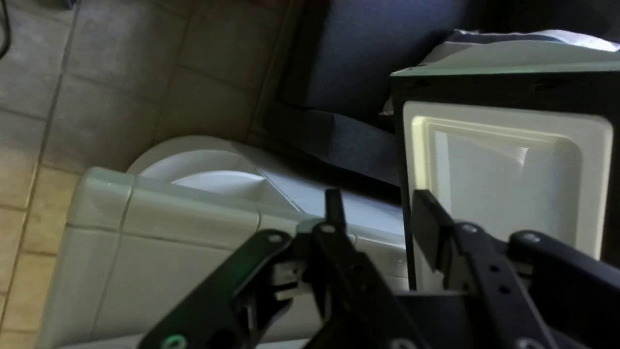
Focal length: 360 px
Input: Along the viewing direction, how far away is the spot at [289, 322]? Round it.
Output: It's roughly 0.59 m from the lens.
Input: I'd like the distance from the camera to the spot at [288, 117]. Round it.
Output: That's 1.10 m.
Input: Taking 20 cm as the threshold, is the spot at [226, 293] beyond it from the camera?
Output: nope
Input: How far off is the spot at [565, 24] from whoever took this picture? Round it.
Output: Close to 0.98 m.
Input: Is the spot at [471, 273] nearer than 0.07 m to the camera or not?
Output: nope
